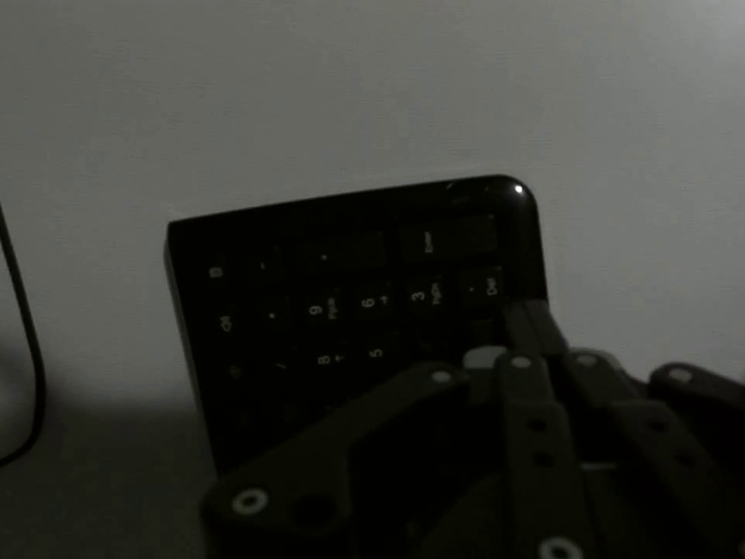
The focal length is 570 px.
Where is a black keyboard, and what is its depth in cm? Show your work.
Position in the image: (344, 286)
Edge pixels: (186, 349), (543, 273)
Span in pixels = sqrt((543 - 186)^2 + (349 - 273)^2) = 365 px
True span ≈ 13.9 cm
Depth = focal length * true span / span in pixels = 570 * 13.9 / 365 = 21.7 cm
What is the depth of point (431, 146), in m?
0.218
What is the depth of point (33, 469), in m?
0.266
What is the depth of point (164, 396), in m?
0.251
